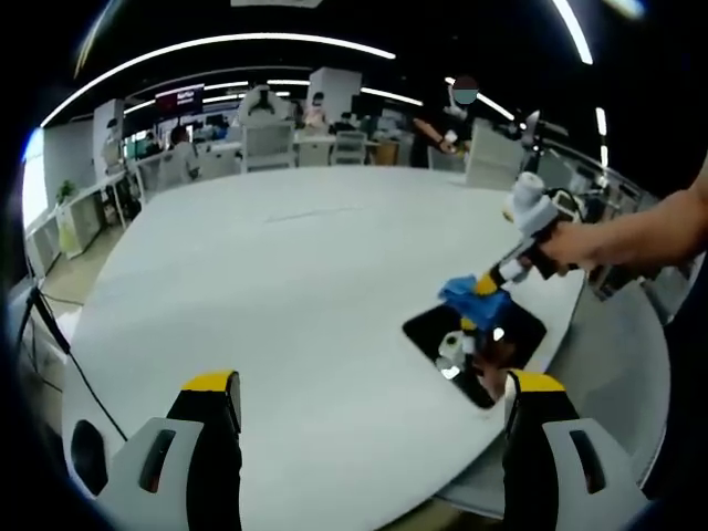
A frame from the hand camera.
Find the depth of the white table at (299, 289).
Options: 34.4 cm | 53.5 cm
34.4 cm
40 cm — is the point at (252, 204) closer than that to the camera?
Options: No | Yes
No
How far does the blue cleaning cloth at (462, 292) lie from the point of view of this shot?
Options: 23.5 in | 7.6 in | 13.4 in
13.4 in
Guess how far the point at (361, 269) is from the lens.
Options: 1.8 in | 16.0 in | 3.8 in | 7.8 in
16.0 in
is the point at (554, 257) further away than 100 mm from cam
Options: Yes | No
Yes
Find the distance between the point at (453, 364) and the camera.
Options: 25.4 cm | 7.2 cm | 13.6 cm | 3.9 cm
25.4 cm
